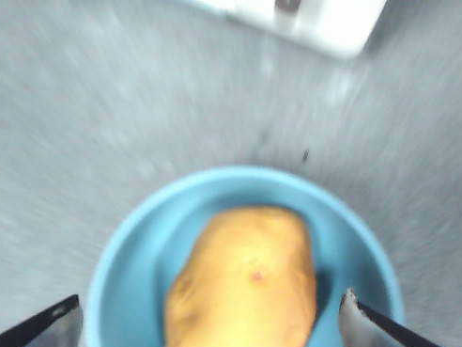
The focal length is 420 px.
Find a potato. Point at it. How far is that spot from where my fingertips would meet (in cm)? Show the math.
Where the fingertips would meet: at (210, 306), depth ≈ 13.4 cm
Potato: at (239, 312), depth ≈ 16.6 cm
Ahead = object depth − fingertip depth = 16.6 − 13.4 = 3.2 cm
Right of the fingertips ≈ 1.1 cm
Down from the fingertips ≈ 0.9 cm
Distance = √(ahead² + right² + down²) = √(3.2² + 1.1² + 0.9²) = 3.5 cm
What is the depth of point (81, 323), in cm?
12.9
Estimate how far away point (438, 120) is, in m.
0.23
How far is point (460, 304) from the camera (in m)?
0.21
